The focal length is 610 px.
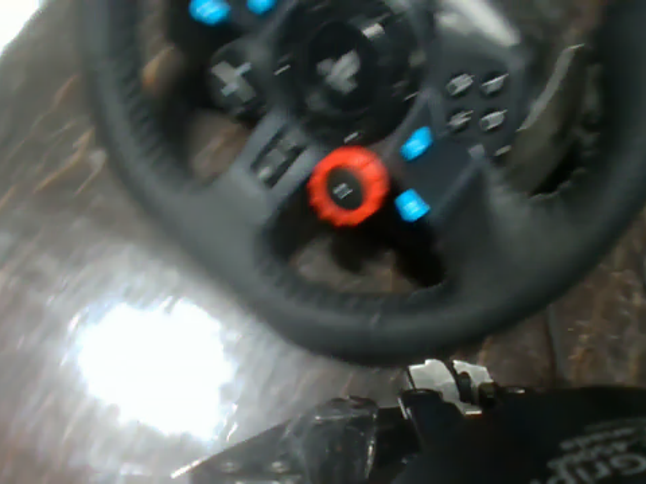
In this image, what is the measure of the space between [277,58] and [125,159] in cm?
9.6

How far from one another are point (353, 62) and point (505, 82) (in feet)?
0.21

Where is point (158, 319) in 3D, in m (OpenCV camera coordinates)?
(-0.106, 0.050, 0.396)

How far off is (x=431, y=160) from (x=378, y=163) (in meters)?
0.03

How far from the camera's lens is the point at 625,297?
0.44 m

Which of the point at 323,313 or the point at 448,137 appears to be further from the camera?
the point at 323,313

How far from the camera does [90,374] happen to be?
38.3 centimetres

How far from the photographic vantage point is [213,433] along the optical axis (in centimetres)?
38.3

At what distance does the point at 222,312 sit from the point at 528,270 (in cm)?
21.5

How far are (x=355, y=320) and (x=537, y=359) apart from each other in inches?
7.15

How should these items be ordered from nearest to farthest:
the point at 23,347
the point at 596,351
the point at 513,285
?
the point at 513,285 < the point at 23,347 < the point at 596,351

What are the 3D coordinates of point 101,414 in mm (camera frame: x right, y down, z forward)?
(-136, 106, 378)

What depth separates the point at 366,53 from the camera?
10.32 inches

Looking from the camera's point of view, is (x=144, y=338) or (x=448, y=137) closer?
(x=448, y=137)

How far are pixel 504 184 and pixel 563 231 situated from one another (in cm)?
3.2

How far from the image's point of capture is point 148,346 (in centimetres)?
39.2

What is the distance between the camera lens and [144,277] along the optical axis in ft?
1.32

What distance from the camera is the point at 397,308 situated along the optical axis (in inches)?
11.59

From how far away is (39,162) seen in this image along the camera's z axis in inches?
16.17

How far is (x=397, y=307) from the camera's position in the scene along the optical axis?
29.4cm

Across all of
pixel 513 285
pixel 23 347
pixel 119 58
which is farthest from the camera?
pixel 23 347

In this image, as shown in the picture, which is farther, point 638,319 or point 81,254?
point 638,319

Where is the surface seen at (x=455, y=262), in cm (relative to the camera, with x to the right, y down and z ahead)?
(6.0, 0.9, 27.4)
